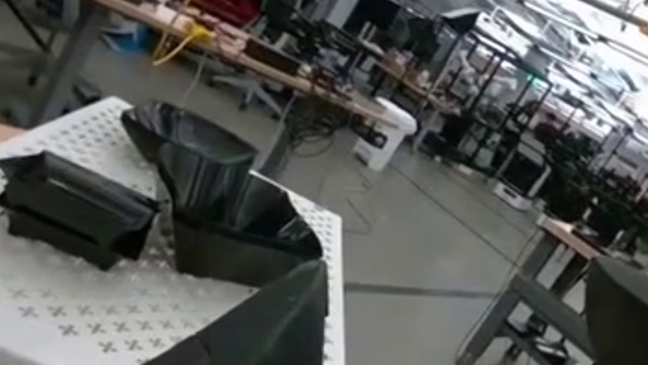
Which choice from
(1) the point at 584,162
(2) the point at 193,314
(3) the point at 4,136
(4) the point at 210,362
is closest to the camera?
(4) the point at 210,362

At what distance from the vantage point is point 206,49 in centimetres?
216.1

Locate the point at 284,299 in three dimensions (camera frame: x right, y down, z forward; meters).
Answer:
(-0.005, 0.017, 0.089)

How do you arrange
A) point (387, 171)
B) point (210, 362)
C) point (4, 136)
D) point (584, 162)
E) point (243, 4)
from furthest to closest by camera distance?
point (387, 171)
point (584, 162)
point (243, 4)
point (4, 136)
point (210, 362)

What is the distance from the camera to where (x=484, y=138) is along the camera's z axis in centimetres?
486.9

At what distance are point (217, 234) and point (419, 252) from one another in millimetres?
3571

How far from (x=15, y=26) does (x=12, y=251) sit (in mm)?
2840

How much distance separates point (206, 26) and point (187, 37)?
237 millimetres

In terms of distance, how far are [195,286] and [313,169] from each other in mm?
3847

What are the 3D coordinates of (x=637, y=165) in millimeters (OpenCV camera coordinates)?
(2370, -125, 4265)

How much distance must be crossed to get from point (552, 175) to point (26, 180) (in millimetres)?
4742

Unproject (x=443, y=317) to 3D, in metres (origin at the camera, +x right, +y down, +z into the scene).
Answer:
(0.633, 0.709, 3.095)

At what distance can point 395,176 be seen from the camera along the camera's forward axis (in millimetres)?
5126

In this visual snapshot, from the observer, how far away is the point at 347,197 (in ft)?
13.05

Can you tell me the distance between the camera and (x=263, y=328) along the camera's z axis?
0.08 m

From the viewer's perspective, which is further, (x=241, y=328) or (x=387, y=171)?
(x=387, y=171)

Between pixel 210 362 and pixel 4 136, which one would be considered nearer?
pixel 210 362

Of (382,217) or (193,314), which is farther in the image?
(382,217)

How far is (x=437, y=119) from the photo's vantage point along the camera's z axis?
5.00m

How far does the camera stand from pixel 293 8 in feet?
12.03

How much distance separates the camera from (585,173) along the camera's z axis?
4443mm

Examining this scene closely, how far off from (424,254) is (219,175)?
139.41 inches

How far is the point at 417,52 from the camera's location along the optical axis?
16.451ft
